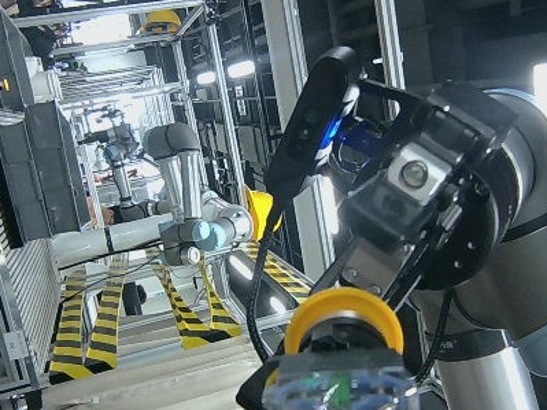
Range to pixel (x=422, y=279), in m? about 0.300 meters
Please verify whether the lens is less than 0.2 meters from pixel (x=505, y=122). no
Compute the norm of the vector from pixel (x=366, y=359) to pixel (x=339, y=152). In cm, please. about 20.2 centimeters
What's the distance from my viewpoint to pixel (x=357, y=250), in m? about 0.242 meters
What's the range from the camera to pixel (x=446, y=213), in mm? about 258 millimeters
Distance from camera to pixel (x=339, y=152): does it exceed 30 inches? no
